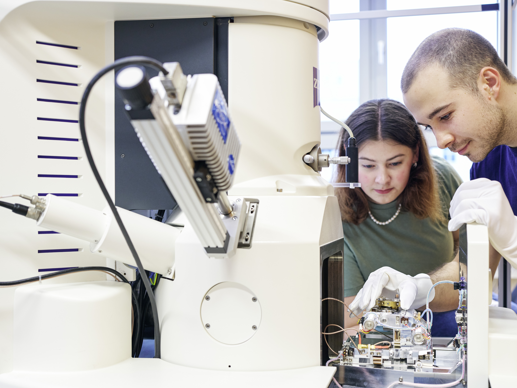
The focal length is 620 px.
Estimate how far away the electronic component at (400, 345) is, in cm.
122.0
